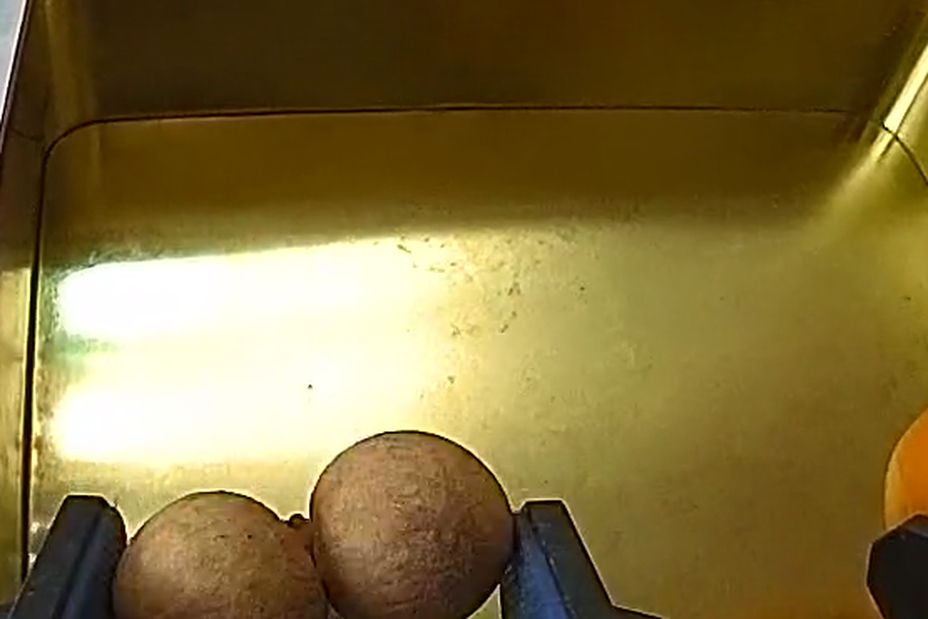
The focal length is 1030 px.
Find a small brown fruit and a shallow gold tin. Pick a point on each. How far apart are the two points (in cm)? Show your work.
Small brown fruit: at (410, 516), depth ~ 10.8 cm
Shallow gold tin: at (661, 230), depth ~ 23.4 cm
Gap in the image plane ~ 8.0 cm
Depth gap = 23.4 - 10.8 = 12.6 cm
Straight-line distance = sqrt(gap in the image plane**2 + depth gap**2) = sqrt(8.0**2 + 12.6**2) = 14.9 cm
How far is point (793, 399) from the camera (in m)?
0.205
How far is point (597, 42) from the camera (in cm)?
23.6
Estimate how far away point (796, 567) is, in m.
0.179
